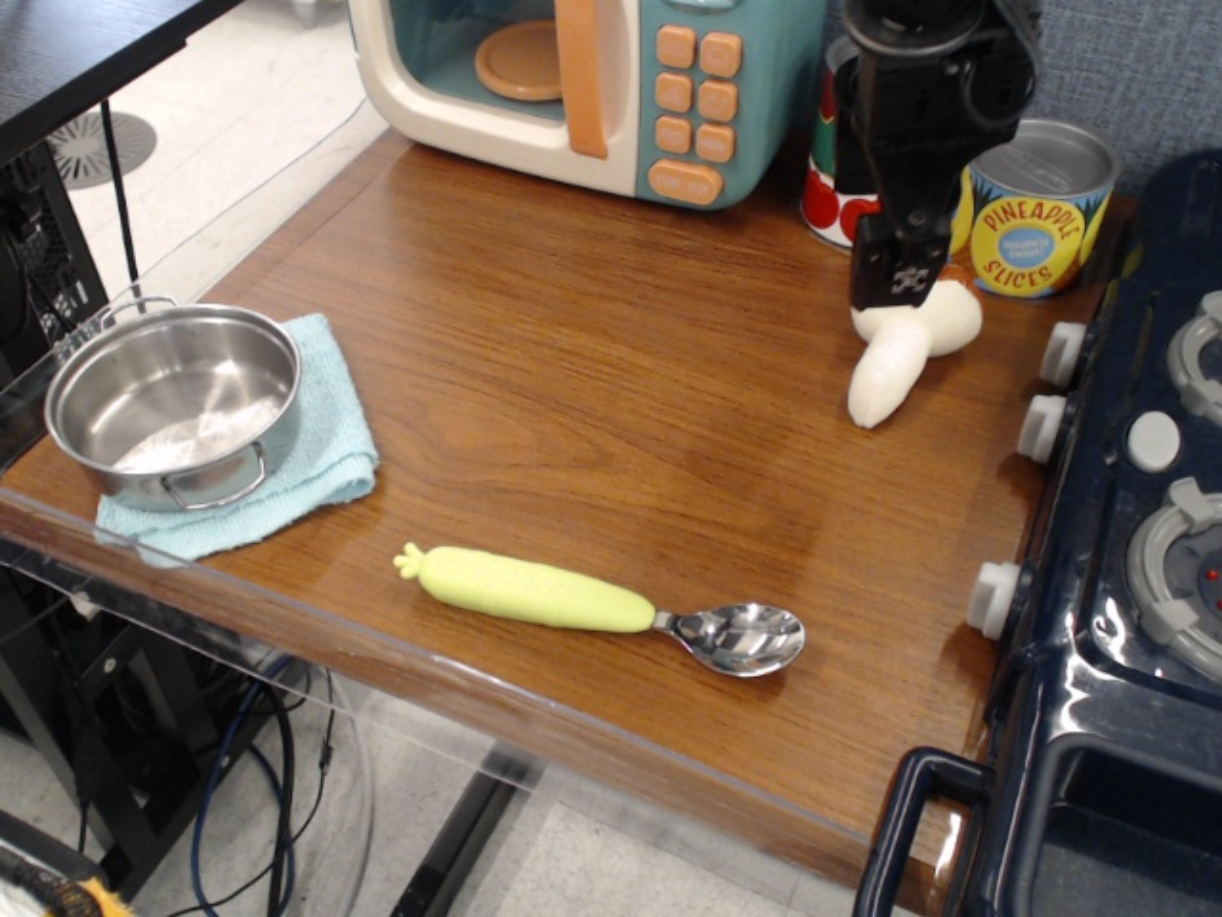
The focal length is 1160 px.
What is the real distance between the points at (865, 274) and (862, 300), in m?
0.021
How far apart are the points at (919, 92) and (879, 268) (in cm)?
5.8
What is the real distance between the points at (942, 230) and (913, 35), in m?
0.066
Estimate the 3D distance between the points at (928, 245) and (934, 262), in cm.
1.0
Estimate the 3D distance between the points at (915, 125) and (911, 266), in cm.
4.4
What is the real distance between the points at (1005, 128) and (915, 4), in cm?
6.1
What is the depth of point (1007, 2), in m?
0.337
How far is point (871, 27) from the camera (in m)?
0.336
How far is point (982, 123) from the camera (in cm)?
36.2
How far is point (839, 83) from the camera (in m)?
0.410
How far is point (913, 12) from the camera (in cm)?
32.6
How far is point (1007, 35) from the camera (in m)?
0.331
